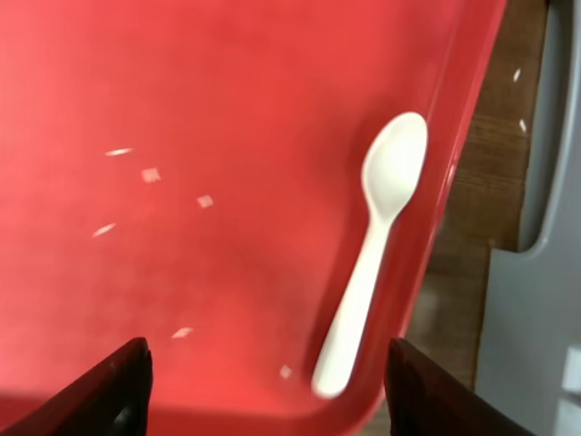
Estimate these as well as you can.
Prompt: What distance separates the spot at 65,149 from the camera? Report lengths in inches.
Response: 6.7

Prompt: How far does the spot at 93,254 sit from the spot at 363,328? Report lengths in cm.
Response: 14.5

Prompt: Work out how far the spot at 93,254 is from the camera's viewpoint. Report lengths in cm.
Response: 18.0

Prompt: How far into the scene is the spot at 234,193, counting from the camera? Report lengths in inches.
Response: 7.6

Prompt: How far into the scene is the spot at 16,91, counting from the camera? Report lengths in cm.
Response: 16.1

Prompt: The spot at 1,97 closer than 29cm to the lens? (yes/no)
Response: yes

